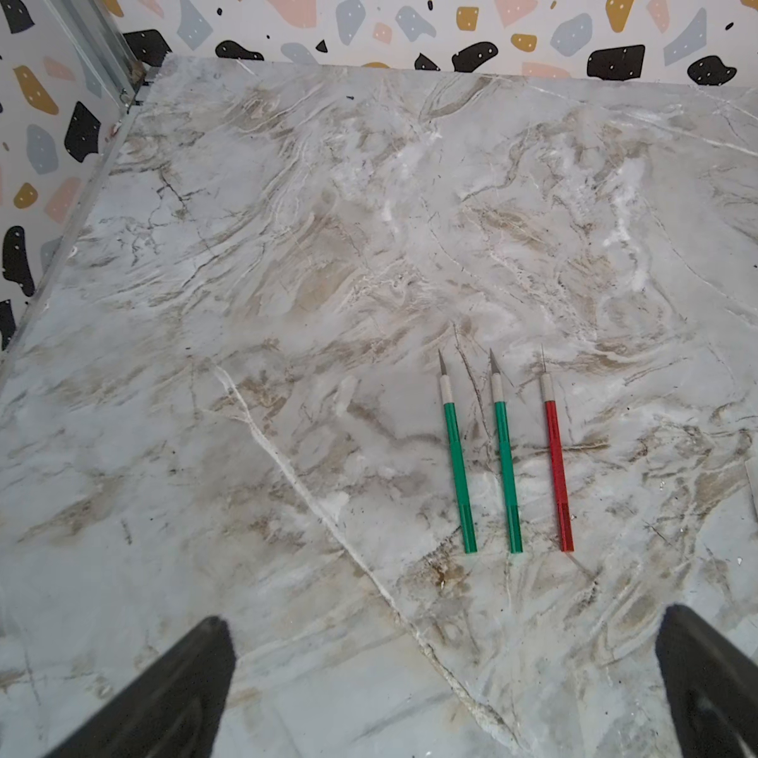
whats the distance gripper tips -> the outer green knife at (446,390)
Give it in inches. Tell me briefly.
Answer: I'd put it at 8.5 in.
